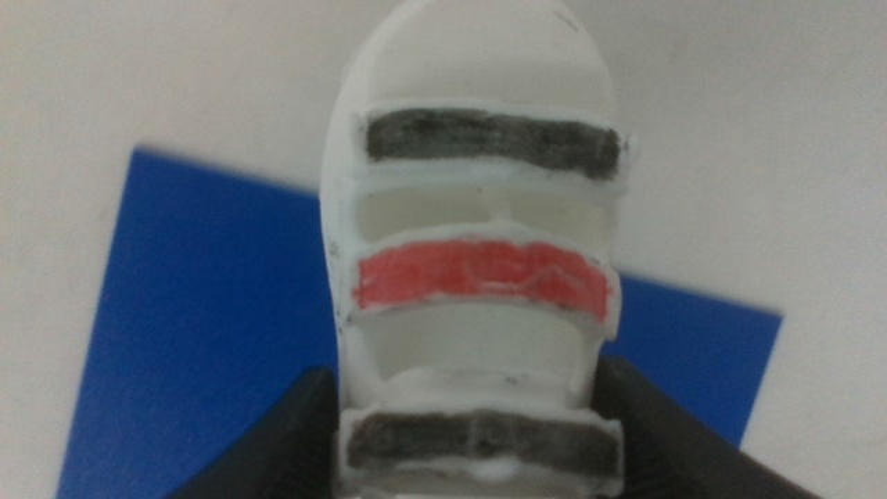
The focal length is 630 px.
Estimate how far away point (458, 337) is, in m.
0.089
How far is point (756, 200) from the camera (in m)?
0.193
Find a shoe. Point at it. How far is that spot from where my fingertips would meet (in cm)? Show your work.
Where the fingertips would meet: at (470, 403), depth ≈ 11.9 cm
Shoe: at (477, 221), depth ≈ 9.1 cm
Ahead = object depth − fingertip depth = 9.1 − 11.9 = -2.8 cm
Right of the fingertips ≈ 0.0 cm
Down from the fingertips ≈ -3.3 cm
Straight-line distance = √(ahead² + right² + down²) = √((-2.8)² + 0.0² + (-3.3)²) = 4.3 cm
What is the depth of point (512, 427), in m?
0.084
